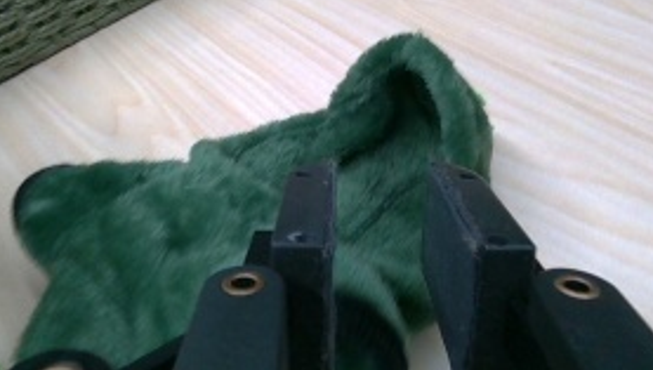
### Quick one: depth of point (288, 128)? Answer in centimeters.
22.8

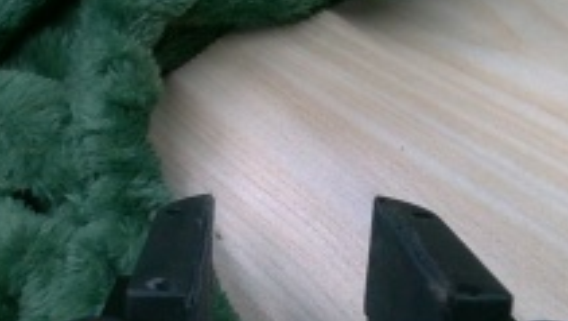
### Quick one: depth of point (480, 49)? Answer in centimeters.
17.2

